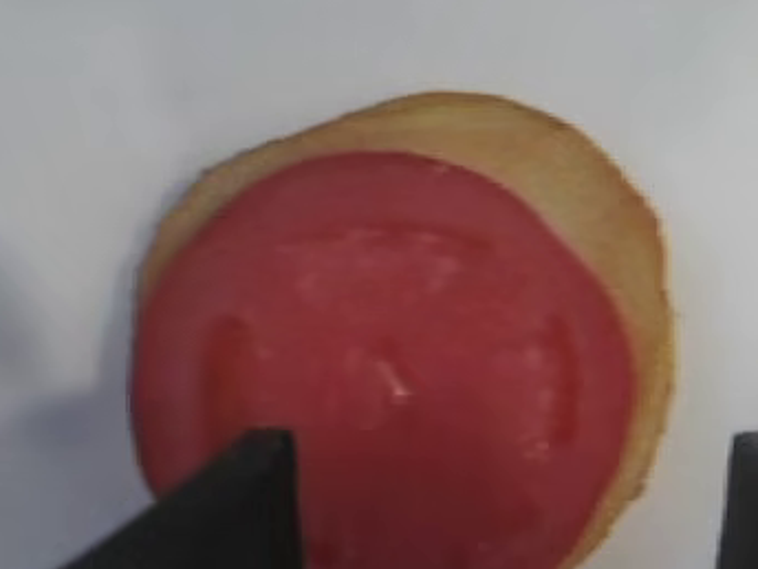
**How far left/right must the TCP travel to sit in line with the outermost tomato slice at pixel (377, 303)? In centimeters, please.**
Something like 2.2cm left.

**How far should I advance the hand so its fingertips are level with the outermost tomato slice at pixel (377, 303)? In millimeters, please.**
55mm more.

